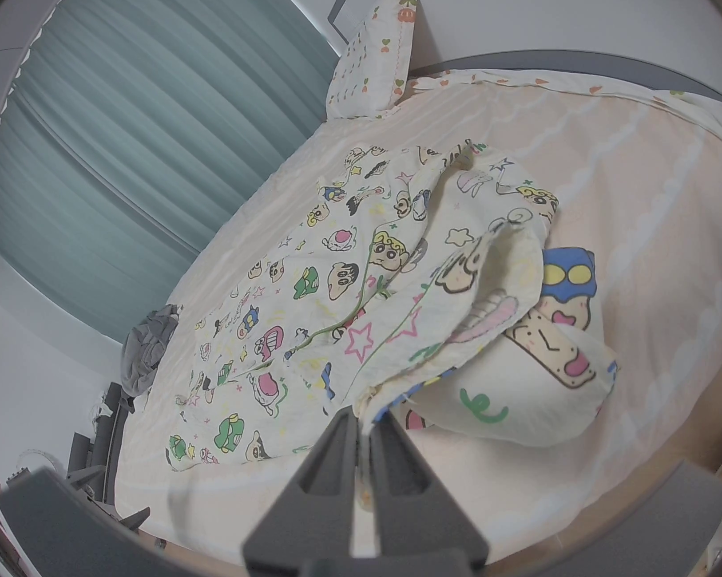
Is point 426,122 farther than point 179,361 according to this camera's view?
No

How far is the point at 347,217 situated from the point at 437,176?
5.56 inches

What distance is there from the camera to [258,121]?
3.825 ft

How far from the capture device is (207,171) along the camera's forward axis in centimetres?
123.1

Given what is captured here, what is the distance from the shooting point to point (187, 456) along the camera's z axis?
228 millimetres

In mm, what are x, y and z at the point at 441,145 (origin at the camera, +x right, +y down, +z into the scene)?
(118, -208, 294)

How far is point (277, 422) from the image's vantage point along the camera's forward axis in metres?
0.180

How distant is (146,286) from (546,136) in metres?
2.430

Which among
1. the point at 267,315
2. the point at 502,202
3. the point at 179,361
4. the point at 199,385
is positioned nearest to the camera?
the point at 502,202

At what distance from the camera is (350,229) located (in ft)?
0.948

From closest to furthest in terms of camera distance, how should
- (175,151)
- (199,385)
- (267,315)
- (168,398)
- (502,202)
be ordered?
(502,202)
(267,315)
(199,385)
(168,398)
(175,151)

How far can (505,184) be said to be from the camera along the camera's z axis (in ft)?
0.528

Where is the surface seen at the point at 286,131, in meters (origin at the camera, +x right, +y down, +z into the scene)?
(-0.476, -1.015, 1.263)

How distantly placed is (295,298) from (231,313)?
0.657ft

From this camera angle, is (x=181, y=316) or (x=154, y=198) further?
(x=154, y=198)

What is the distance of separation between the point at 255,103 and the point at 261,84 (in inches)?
5.21

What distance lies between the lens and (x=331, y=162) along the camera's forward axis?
0.536m

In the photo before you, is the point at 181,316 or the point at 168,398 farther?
the point at 181,316

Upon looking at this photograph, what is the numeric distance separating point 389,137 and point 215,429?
1.884 feet

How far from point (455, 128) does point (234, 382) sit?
470 millimetres

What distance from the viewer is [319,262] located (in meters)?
0.284

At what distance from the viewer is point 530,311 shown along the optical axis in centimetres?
8.7

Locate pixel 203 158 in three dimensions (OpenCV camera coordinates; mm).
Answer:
(-1016, -843, 1173)
